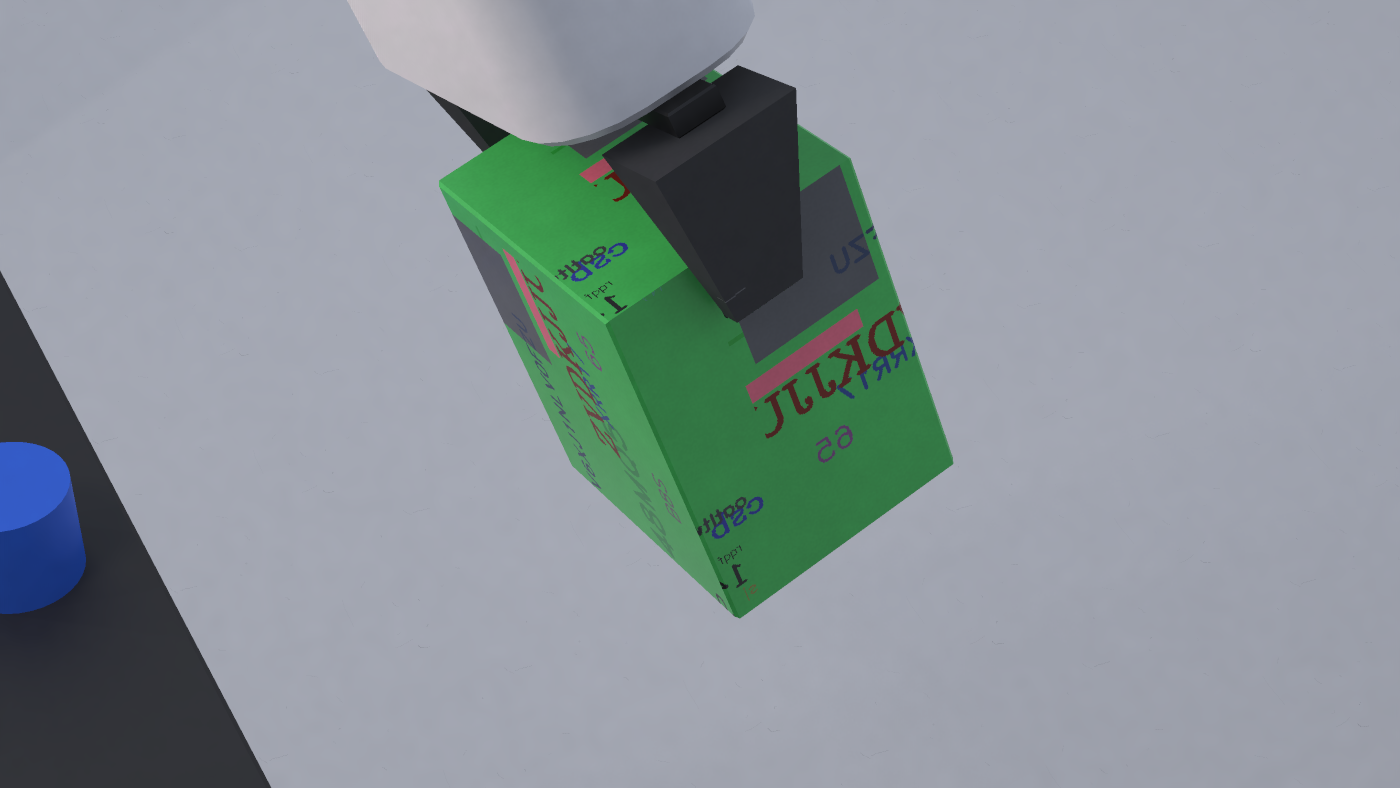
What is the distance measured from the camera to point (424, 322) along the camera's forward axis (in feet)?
8.467

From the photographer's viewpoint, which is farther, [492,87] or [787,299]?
[787,299]

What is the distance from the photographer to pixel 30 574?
3.049ft

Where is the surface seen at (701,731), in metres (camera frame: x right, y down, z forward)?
(0.001, 0.281, 2.172)

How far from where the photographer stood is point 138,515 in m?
2.363

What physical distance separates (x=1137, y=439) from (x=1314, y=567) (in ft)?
0.719

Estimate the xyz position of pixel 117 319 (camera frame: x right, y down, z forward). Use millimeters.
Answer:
(-576, -74, 2578)

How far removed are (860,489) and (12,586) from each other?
16.95 inches

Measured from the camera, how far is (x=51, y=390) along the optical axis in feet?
3.390

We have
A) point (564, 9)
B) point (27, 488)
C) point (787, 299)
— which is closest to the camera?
point (564, 9)

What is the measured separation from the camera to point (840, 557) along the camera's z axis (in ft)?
7.655

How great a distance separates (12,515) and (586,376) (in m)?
0.397

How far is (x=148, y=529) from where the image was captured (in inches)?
92.50

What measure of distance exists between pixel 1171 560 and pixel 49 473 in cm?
155.0

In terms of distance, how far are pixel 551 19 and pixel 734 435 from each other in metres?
0.115

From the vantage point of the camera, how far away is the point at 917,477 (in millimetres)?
617

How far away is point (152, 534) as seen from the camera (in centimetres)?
234.5

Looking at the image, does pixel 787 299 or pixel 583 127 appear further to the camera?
pixel 787 299

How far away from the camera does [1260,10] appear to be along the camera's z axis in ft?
9.979

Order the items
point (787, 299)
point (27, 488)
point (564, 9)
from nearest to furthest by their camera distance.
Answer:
point (564, 9) < point (787, 299) < point (27, 488)

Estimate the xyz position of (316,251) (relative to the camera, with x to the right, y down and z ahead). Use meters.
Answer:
(-0.392, -0.146, 2.667)
